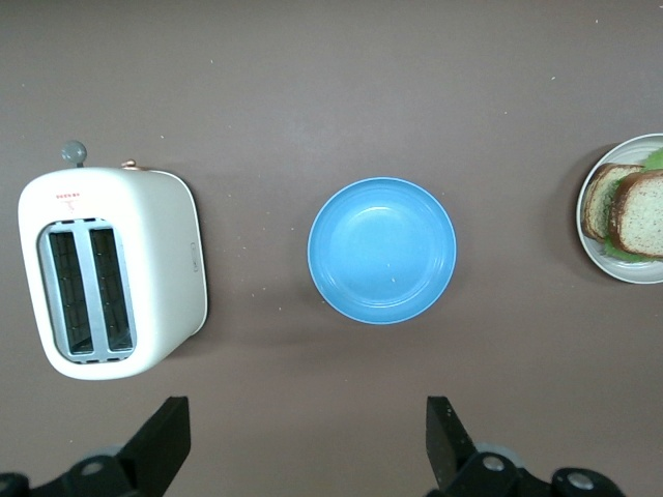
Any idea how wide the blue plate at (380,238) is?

roughly 198 millimetres

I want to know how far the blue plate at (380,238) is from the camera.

roughly 551 millimetres

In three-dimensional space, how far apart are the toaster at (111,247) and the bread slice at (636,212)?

roughly 613 millimetres

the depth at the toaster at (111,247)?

roughly 442 millimetres

